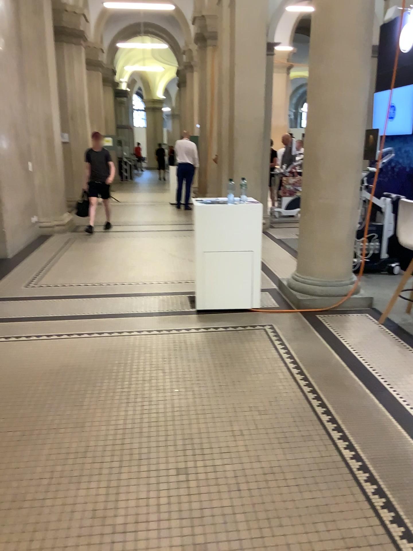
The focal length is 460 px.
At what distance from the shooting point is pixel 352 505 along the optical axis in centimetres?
192

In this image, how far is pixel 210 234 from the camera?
404 centimetres

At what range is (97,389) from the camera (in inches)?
112

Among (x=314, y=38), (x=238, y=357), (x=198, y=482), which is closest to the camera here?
(x=198, y=482)

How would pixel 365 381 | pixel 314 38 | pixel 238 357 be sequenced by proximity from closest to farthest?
pixel 365 381 → pixel 238 357 → pixel 314 38

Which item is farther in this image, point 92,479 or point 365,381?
point 365,381

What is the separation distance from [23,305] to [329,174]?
3.03m

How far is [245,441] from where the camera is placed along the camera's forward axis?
7.69 ft

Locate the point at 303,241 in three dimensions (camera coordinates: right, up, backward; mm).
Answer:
(933, 271, -4387)

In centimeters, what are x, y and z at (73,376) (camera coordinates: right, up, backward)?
(-86, -70, -299)

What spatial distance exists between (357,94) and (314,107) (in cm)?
36

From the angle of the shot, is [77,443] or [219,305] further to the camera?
[219,305]

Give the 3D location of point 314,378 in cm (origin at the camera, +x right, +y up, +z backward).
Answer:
(70, -71, -298)

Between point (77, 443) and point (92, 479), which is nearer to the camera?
point (92, 479)

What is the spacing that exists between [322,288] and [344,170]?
3.59ft

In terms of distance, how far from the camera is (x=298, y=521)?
6.04ft

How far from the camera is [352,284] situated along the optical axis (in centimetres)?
446

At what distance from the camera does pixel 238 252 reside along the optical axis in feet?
13.4

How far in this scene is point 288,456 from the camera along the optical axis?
2.22 m

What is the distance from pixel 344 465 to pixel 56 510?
4.25 ft

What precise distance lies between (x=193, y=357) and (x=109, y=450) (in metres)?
1.12

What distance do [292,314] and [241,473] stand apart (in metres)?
2.20

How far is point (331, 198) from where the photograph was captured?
13.6 feet
